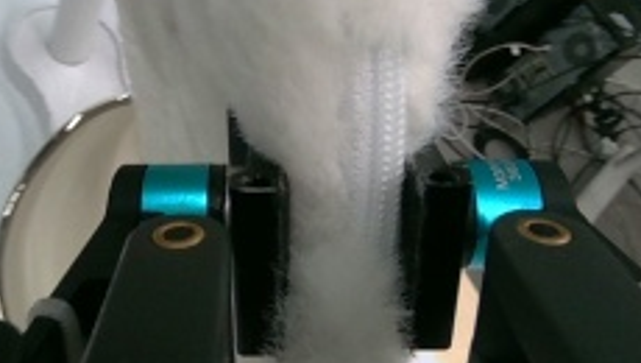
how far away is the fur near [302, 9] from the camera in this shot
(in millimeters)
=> About 91 mm from the camera.
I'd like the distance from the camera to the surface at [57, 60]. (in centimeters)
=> I'd say 29.1 cm.
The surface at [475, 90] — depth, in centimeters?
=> It's 159.1 cm away.
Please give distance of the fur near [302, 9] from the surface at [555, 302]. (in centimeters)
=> The distance is about 5.4 cm.
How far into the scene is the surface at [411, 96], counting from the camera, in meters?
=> It's roughly 0.096 m from the lens.
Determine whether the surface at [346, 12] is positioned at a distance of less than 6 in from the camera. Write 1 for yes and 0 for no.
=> 1
